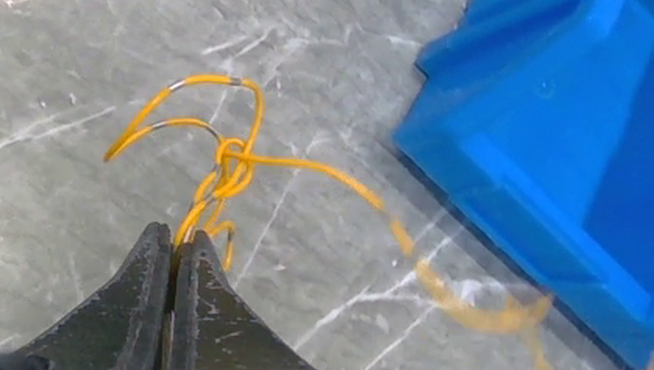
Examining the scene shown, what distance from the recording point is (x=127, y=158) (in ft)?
0.881

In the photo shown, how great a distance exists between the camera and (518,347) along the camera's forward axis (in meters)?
0.371

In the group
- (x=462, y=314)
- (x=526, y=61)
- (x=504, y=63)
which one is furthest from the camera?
(x=462, y=314)

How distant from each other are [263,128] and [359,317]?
9.8cm

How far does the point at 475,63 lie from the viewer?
1.049 ft

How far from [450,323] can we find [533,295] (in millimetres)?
60

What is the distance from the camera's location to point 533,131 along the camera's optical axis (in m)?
0.395

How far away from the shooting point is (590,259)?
1.070 ft

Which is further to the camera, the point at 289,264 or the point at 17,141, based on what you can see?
the point at 289,264

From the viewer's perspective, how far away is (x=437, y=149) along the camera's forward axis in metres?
0.300

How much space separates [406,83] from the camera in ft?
1.168

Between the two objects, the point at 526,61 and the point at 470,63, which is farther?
the point at 470,63

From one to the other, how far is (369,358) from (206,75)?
0.149 m

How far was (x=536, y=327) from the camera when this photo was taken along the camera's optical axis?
1.247 feet

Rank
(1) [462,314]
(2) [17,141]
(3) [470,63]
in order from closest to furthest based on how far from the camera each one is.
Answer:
(2) [17,141] < (3) [470,63] < (1) [462,314]

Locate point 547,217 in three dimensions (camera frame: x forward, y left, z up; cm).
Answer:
(31.5, -9.4, -1.4)

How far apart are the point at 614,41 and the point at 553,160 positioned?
0.342 ft

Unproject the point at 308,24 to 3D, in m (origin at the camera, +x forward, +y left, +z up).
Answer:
(0.328, 0.010, 0.078)

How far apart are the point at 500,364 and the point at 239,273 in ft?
0.501

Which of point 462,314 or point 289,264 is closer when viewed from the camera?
point 289,264

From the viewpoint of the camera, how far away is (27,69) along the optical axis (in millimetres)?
250

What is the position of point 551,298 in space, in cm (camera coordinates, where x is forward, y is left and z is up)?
(39.0, -11.8, -6.1)

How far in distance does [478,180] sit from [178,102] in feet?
0.439
